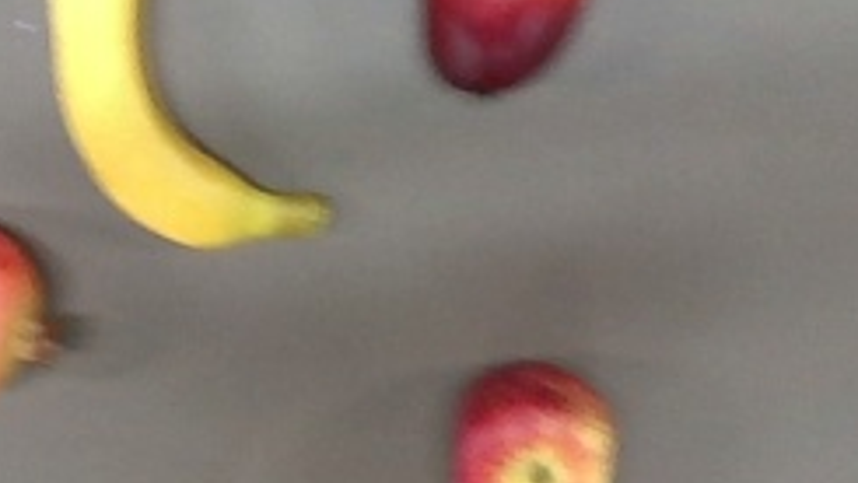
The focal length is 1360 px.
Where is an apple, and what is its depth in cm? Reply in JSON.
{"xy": [530, 474], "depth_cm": 53.0}
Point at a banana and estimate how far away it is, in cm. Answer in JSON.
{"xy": [148, 166], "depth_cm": 54.3}
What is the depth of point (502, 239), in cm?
57.8
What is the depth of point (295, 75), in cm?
56.6
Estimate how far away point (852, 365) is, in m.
0.587
